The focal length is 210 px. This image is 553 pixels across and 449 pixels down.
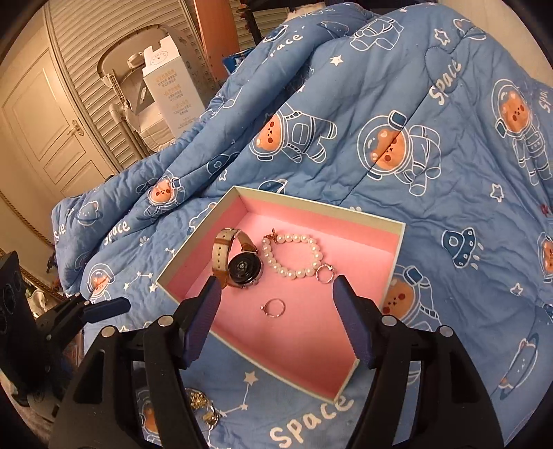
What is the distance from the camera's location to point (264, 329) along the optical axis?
18.3cm

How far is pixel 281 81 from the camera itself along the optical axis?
251mm

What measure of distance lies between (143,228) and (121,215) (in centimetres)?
5.6

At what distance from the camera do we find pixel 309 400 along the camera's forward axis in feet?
0.415

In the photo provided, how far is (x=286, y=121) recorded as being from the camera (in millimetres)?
231

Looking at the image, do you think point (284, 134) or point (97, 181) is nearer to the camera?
point (284, 134)

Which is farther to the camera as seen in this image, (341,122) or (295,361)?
(341,122)

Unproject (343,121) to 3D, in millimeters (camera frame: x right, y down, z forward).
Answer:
(76, -114, 211)

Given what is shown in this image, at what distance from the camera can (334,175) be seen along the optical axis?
0.821ft

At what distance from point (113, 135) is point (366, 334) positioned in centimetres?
156.5

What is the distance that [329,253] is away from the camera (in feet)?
0.705

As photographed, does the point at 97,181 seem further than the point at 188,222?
Yes

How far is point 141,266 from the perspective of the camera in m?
0.265

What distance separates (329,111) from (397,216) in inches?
5.55

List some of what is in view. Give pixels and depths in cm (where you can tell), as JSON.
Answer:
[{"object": "cream door", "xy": [45, 131]}, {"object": "brown-strap watch", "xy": [241, 266], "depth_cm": 22.5}, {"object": "pearl bracelet", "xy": [294, 255]}]

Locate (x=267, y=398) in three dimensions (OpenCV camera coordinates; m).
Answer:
(-0.008, 0.150, 0.136)

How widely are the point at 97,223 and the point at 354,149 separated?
42.1 centimetres

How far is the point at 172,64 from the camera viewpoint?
0.364m
